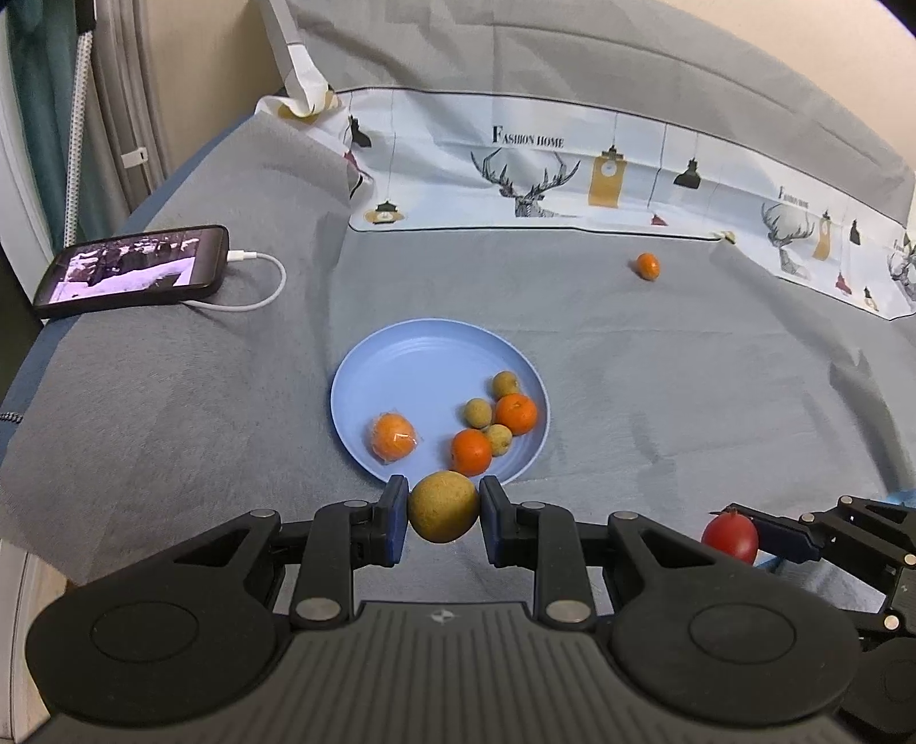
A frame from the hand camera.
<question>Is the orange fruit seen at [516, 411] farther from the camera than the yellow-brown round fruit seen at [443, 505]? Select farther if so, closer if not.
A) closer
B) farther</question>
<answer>B</answer>
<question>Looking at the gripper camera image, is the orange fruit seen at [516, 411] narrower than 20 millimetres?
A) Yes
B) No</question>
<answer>B</answer>
